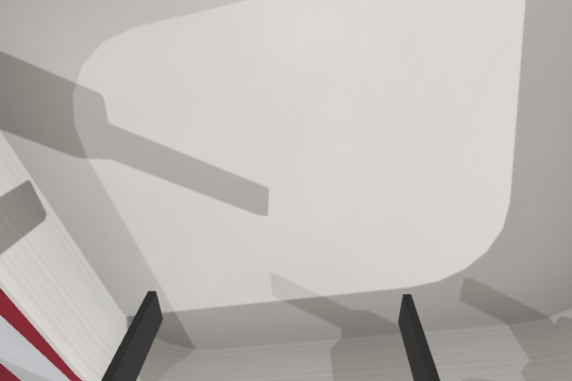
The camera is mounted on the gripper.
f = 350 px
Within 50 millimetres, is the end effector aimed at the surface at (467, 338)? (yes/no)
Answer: No.
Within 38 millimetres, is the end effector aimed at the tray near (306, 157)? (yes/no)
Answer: No.
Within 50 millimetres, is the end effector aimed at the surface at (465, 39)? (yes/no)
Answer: No.
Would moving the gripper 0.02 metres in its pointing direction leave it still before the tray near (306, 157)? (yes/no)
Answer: Yes.
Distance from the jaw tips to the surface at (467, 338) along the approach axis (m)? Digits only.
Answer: 0.027
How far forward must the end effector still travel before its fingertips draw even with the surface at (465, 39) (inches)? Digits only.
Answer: 1.1
